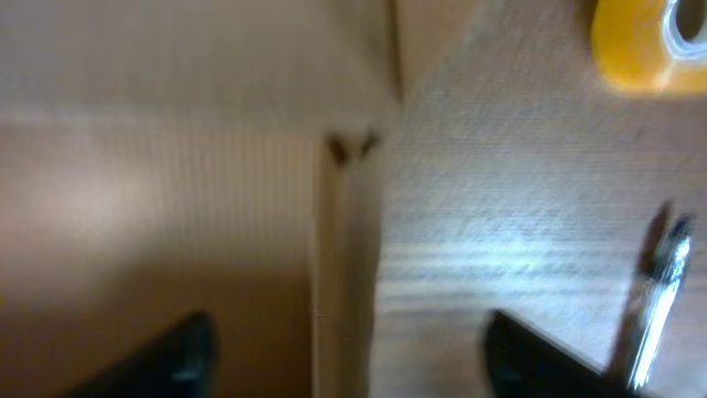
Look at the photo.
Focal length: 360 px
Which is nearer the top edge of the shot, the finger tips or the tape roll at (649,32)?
the tape roll at (649,32)
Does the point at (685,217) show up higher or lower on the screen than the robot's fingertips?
higher
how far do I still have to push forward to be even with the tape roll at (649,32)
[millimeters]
60 mm
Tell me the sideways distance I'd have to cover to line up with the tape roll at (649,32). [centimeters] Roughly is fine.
right: 10 cm
